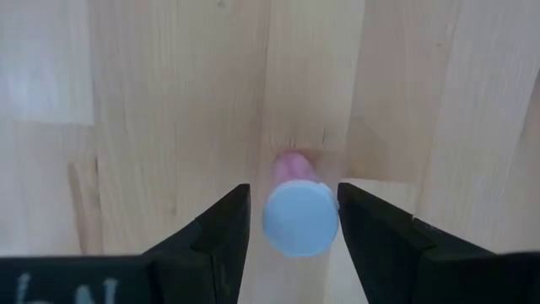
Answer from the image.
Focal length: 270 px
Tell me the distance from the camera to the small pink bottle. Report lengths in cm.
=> 9.6 cm
